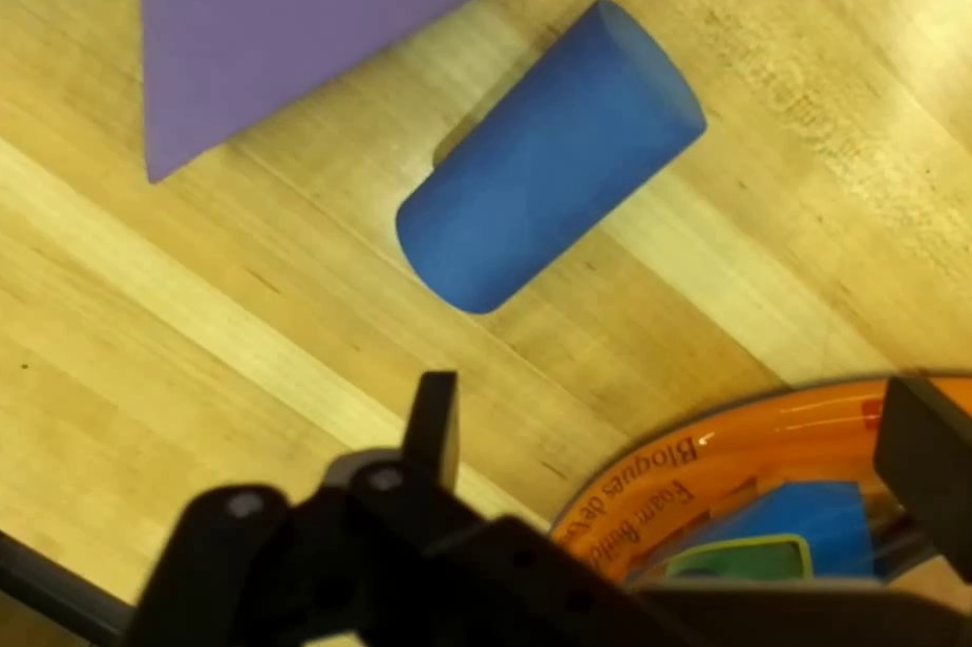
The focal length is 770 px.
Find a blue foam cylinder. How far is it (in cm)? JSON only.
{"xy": [552, 162], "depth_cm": 17.6}
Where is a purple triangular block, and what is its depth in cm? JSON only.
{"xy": [278, 36], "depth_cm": 16.9}
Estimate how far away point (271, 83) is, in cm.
17.6
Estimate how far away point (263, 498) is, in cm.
10.6
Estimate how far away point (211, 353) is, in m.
0.273
